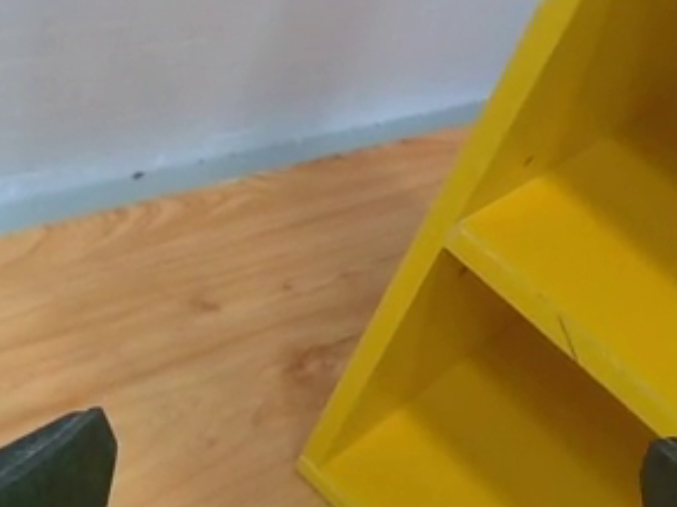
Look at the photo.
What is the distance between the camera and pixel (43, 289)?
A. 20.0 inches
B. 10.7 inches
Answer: A. 20.0 inches
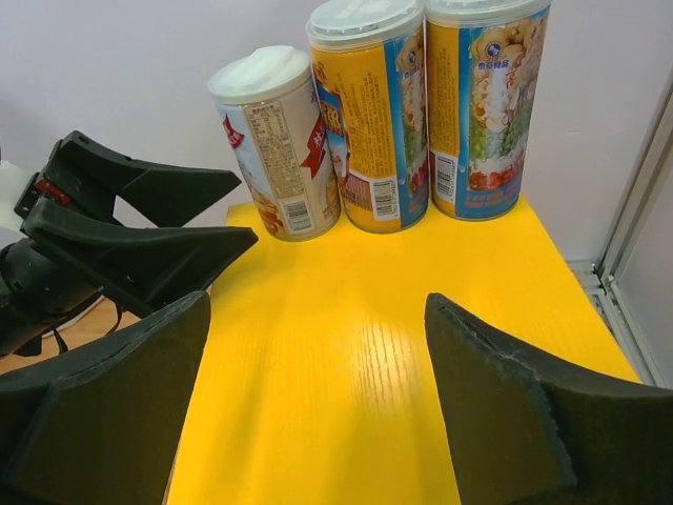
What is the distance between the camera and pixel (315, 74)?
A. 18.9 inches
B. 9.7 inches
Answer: B. 9.7 inches
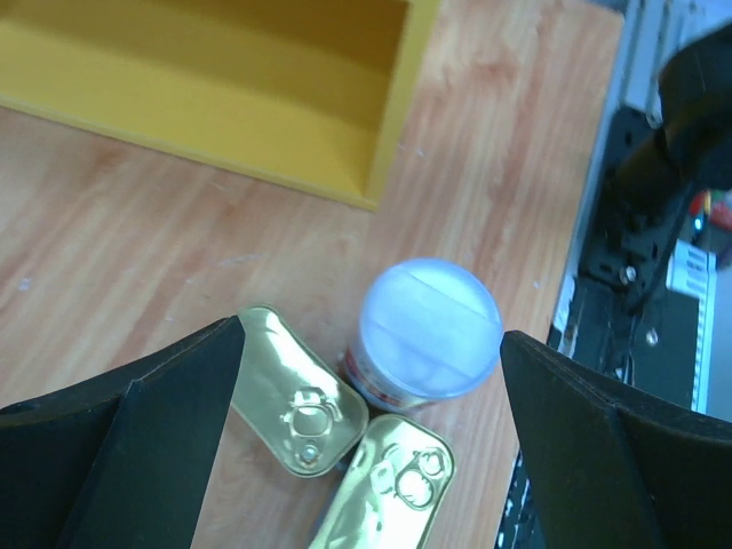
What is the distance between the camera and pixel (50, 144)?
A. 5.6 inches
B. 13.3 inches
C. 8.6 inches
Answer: B. 13.3 inches
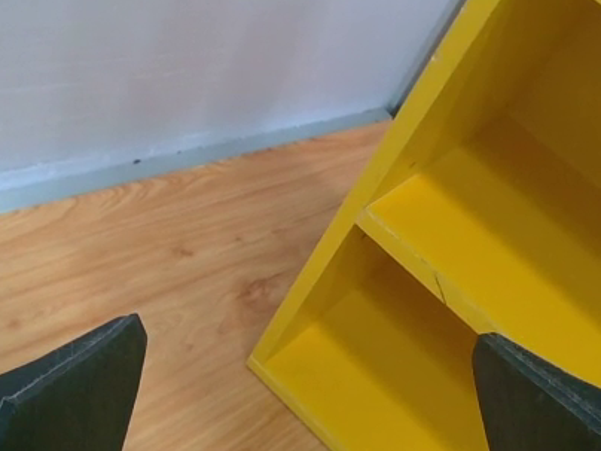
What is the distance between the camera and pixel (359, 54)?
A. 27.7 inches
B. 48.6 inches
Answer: A. 27.7 inches
